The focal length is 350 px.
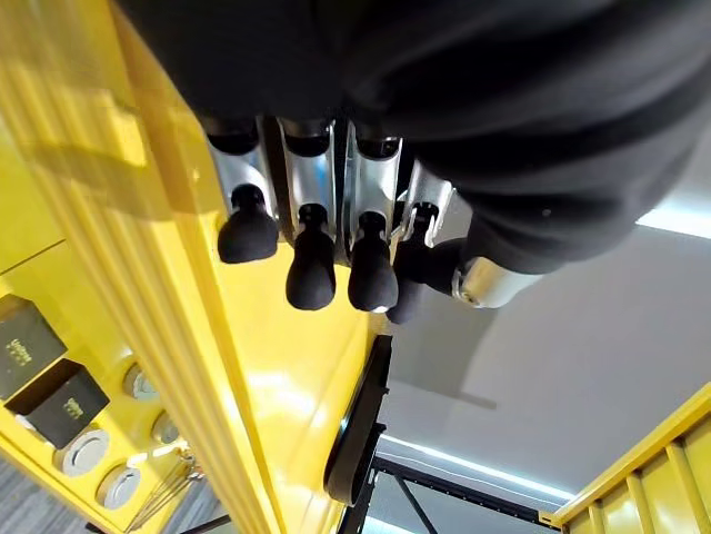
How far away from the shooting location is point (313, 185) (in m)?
0.109

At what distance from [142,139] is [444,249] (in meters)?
0.111

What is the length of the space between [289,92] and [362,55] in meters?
0.022

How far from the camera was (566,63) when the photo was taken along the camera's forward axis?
0.045 m

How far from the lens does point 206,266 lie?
0.153m

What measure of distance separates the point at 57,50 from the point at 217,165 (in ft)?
0.199

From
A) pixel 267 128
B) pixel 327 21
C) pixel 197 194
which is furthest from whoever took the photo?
pixel 197 194

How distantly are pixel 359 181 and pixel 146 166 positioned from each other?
0.255 ft

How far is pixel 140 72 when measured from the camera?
107 millimetres

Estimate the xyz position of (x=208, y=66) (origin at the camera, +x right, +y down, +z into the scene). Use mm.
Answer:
(-29, -42, 66)

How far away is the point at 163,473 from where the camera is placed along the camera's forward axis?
0.874m

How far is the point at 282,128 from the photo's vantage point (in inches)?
3.90

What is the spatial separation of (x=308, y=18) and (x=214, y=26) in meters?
0.016

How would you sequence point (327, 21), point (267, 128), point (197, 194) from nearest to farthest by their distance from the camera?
point (327, 21)
point (267, 128)
point (197, 194)

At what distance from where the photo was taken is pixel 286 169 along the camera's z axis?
108 millimetres

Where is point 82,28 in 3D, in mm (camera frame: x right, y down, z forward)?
(-80, -74, 99)

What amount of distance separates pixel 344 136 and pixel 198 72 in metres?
0.044

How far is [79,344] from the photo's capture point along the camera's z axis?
1.818ft

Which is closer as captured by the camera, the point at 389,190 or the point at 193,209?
the point at 389,190

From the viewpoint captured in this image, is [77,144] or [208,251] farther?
[208,251]

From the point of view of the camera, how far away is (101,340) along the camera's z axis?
1.956ft

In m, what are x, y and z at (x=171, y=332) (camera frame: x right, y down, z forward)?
(-0.094, 0.022, 0.171)

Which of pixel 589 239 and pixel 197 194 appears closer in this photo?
pixel 589 239
